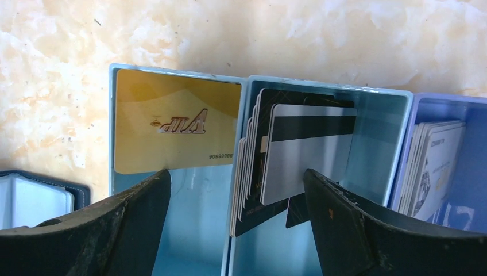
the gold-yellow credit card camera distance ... 14.0 centimeters
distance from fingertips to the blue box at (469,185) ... 15.3 centimeters
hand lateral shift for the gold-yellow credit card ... 3.4 centimeters left
